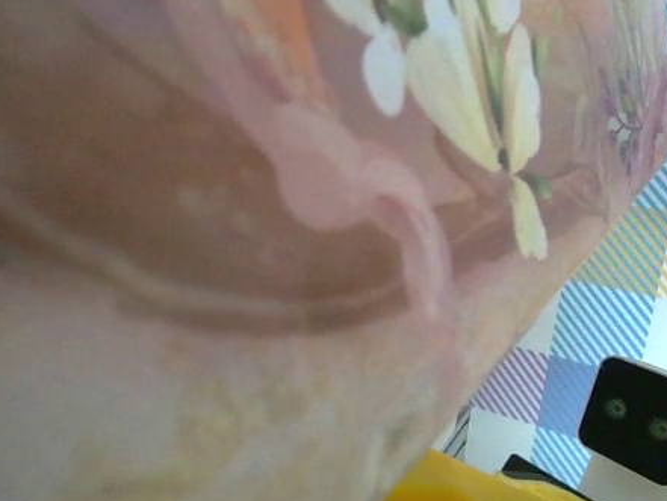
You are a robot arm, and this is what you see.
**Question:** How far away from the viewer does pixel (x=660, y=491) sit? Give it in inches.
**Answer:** 9.6 in

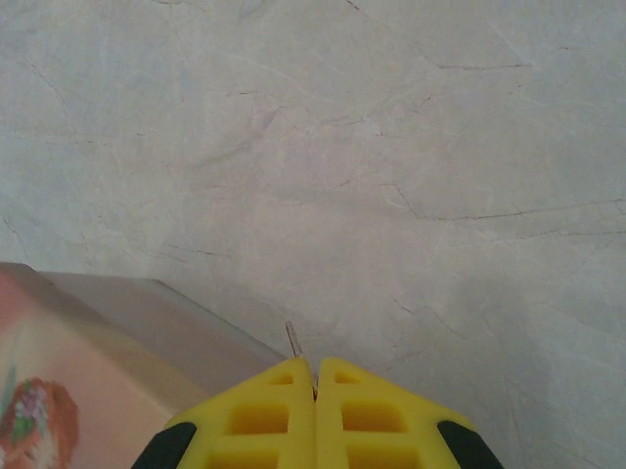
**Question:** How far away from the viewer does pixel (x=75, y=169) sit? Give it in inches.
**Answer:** 10.2 in

